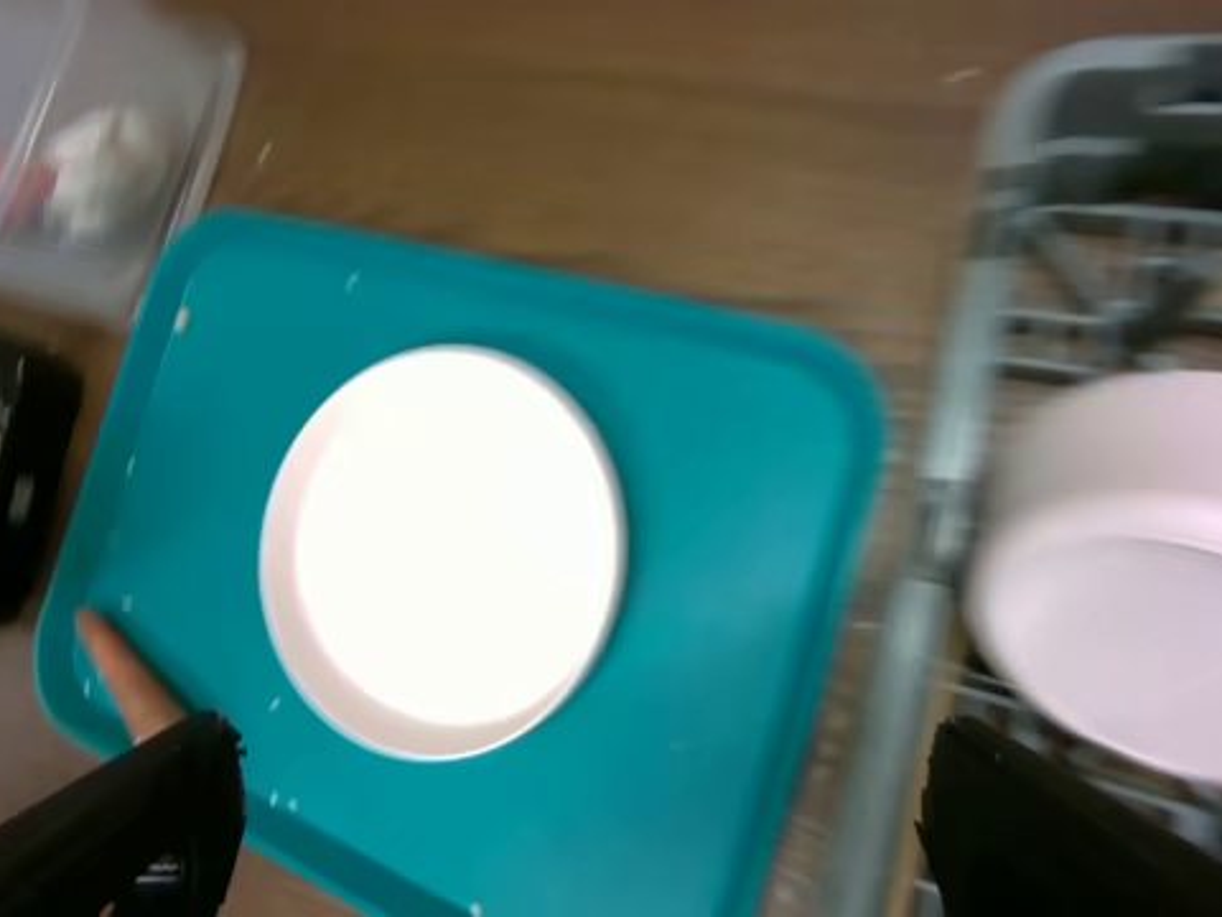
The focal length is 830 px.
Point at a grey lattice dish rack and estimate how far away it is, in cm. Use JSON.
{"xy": [1185, 240], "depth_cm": 29.8}
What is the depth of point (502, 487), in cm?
38.6
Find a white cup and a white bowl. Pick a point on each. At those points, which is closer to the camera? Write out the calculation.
White cup: pixel (1185, 589), depth ≈ 19.8 cm
White bowl: pixel (444, 538), depth ≈ 39.4 cm
Compare the depths: 19.8 < 39.4
Closer to the camera: white cup
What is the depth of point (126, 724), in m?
0.447
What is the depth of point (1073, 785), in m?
0.074
